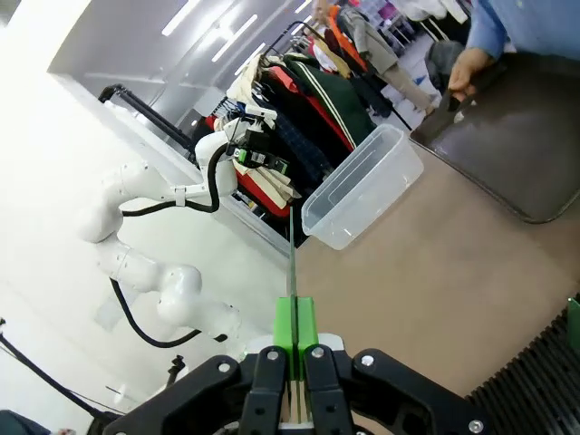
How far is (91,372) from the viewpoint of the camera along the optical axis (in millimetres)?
2425

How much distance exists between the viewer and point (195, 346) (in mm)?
2136

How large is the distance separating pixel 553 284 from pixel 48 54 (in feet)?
8.342

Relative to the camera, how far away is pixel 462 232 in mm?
484

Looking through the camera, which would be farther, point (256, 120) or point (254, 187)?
point (254, 187)

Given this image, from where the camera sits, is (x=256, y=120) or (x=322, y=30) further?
(x=322, y=30)

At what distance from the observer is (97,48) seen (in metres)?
1.918

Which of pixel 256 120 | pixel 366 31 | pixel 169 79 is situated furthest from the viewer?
pixel 169 79

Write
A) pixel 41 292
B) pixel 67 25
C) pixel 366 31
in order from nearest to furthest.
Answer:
pixel 67 25, pixel 41 292, pixel 366 31

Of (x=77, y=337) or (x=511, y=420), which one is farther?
(x=77, y=337)

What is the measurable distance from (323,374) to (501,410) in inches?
10.62

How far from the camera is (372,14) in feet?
22.023

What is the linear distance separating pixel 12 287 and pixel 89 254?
1177 mm

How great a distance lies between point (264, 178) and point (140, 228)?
859 millimetres

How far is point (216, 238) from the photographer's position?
201.1 centimetres

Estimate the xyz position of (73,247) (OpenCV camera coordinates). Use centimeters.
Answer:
(-155.1, 16.9, 198.6)

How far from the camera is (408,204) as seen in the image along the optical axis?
0.679 metres

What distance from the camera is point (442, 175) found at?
0.640 metres

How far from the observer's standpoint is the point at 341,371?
103mm

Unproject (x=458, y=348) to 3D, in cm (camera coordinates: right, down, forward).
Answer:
(20.9, 15.5, 35.1)

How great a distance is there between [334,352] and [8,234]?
2.941 metres

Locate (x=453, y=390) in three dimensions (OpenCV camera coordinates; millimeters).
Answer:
(190, 193, 314)

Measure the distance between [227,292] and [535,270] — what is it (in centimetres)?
196.9
